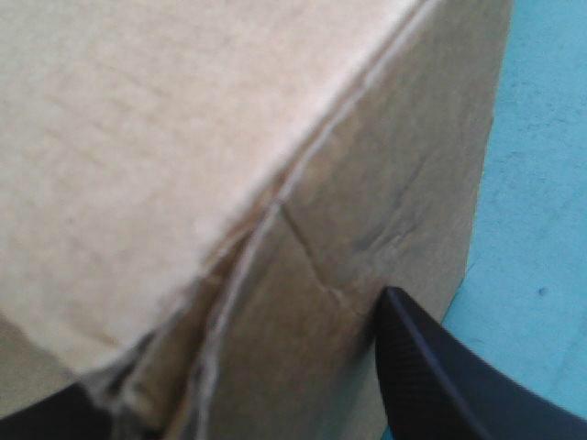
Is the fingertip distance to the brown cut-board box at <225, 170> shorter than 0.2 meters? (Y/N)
Y
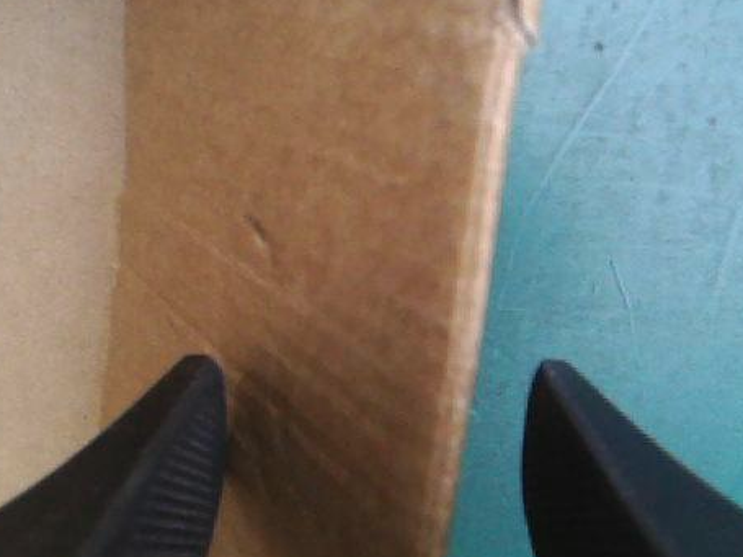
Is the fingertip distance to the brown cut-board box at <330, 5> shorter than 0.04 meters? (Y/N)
N
